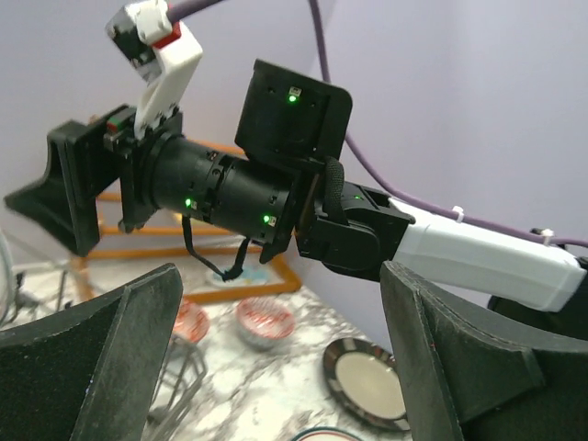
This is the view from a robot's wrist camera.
As far as I can tell, the point at (499, 273) is 11.7 inches from the camera.
Of the point at (296, 108) and the point at (331, 319), the camera is closer to the point at (296, 108).
Of the point at (95, 393) and the point at (135, 417), the one in front from the camera's view is the point at (95, 393).
From the viewpoint of this photo, the point at (128, 340) is 4.0 inches away.
From the lens, the point at (488, 348) is about 2.6 inches away.
The straight-line distance between the point at (95, 393) and the point at (488, 348) is 3.5 inches.
